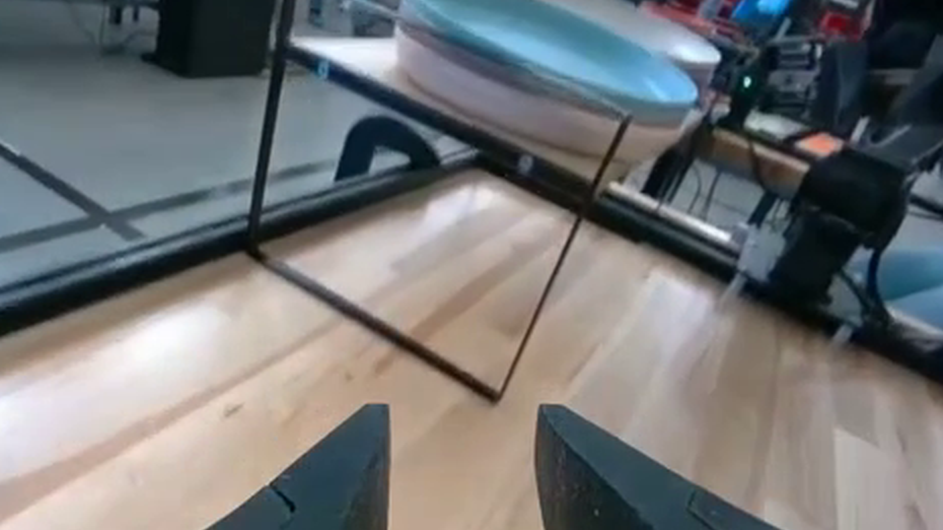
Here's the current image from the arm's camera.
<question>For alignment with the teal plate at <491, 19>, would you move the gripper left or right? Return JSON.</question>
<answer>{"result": "right"}</answer>
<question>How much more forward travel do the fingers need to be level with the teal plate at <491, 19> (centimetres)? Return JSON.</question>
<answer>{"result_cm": 37.7}</answer>
